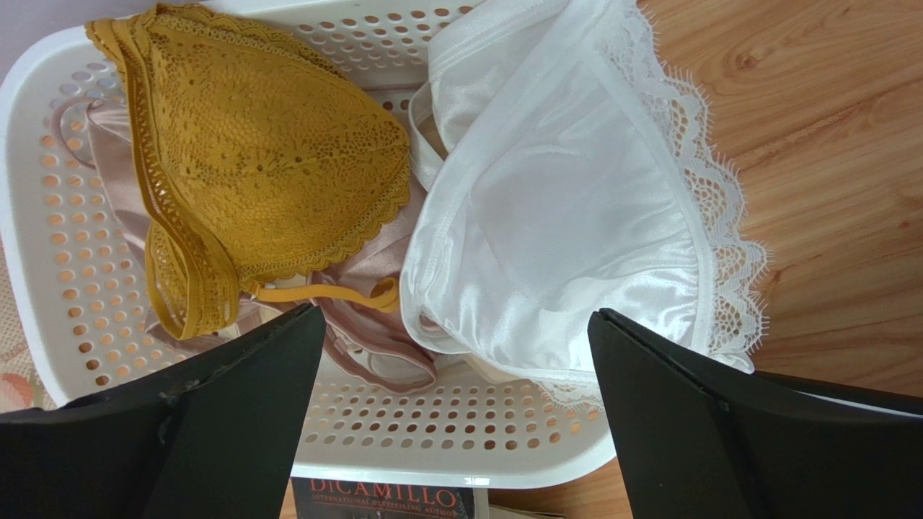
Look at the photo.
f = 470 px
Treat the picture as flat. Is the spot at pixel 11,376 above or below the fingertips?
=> below
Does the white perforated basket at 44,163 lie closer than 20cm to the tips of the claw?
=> no
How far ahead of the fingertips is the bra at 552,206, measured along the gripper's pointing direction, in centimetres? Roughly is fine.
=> approx. 7cm
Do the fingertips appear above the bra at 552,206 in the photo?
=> no
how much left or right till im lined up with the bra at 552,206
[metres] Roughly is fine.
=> 0.04m to the right
